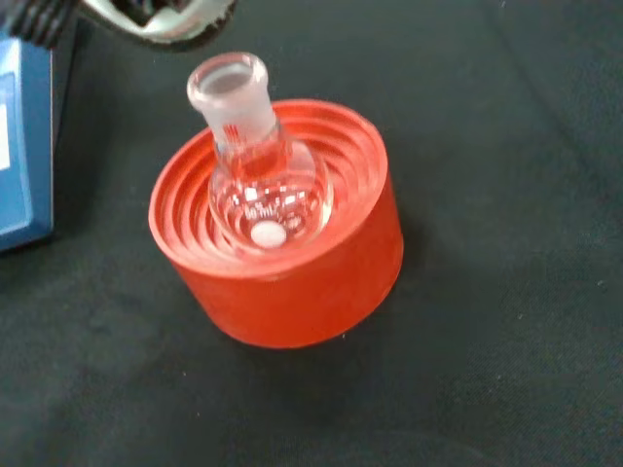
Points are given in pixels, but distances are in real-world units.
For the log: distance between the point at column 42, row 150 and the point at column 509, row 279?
roughly 9.5 inches
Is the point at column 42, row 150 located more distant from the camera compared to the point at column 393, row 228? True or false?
True.
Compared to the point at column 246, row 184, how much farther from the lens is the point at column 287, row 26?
7.2 inches.
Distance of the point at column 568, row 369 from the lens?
I'd say 8.1 inches.
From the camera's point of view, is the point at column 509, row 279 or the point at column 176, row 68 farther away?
The point at column 176, row 68, I'd say.
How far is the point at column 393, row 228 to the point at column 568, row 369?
Close to 3.1 inches.
